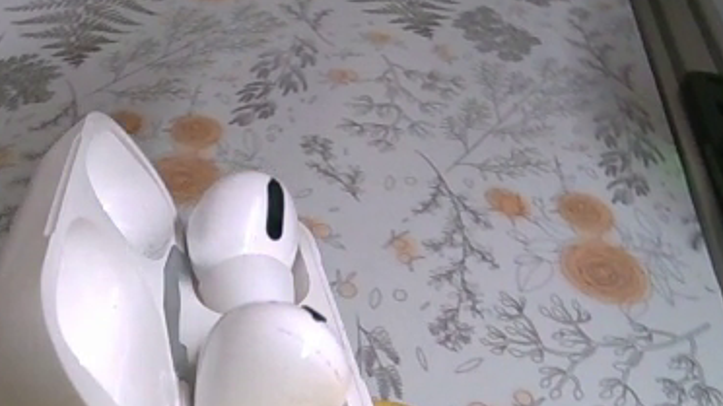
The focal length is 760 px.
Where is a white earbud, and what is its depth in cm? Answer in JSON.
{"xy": [275, 370], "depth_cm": 7.0}
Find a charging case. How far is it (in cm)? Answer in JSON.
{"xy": [92, 321], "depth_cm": 6.9}
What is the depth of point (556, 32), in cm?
52.6
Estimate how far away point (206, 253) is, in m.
0.10
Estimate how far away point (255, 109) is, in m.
0.43
